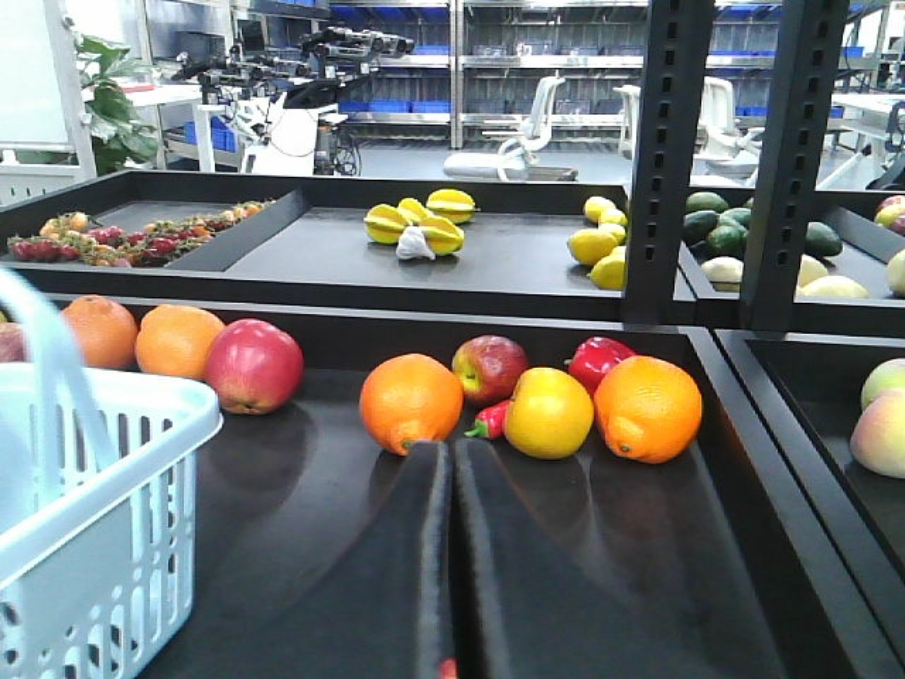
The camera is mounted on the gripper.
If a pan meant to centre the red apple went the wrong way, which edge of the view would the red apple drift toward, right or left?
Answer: left
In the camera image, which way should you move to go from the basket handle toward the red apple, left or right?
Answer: right
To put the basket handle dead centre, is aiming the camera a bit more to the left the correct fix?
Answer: yes
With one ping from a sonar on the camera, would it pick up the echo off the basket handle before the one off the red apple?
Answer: yes
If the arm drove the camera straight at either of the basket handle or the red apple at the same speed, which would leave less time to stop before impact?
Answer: the basket handle
